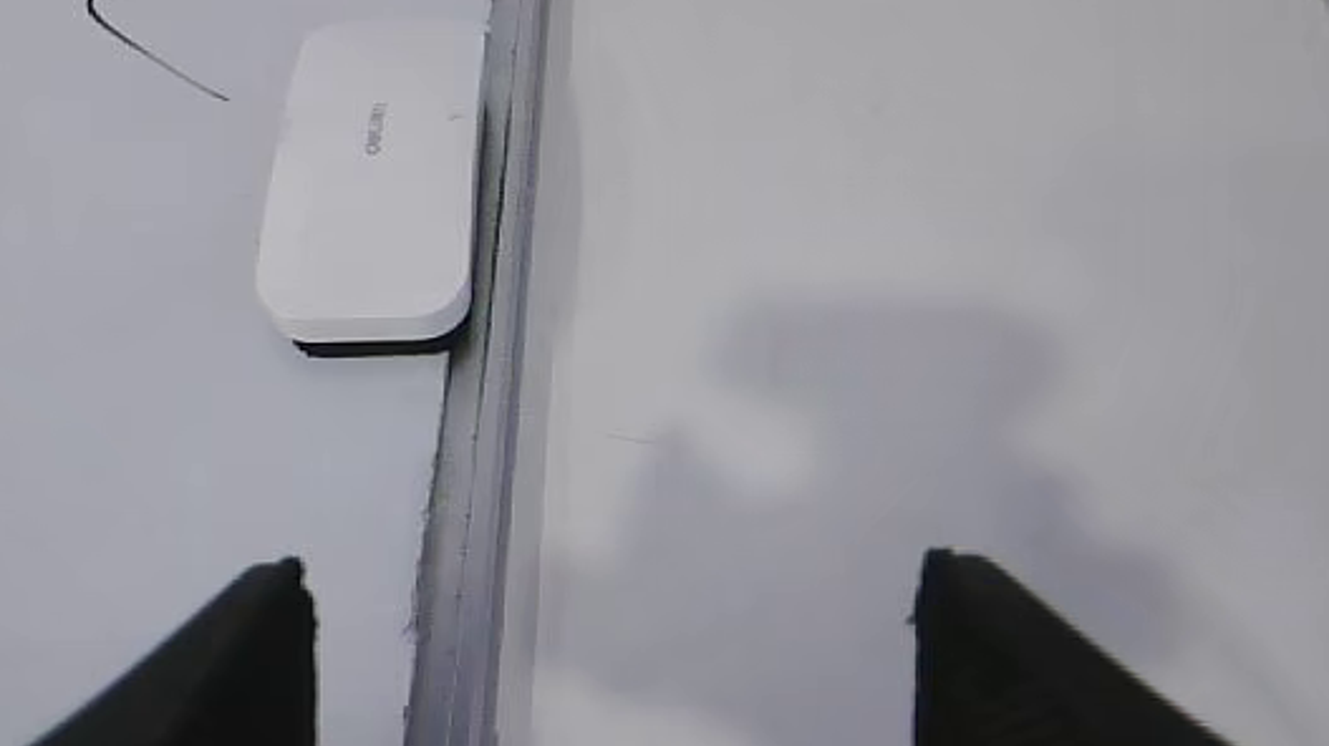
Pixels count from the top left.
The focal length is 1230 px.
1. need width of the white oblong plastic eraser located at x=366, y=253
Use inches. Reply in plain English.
roughly 2.4 in
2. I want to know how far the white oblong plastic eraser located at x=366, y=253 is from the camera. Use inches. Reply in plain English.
Roughly 14.0 in.
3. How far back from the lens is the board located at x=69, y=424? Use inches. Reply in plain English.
About 14.1 in.
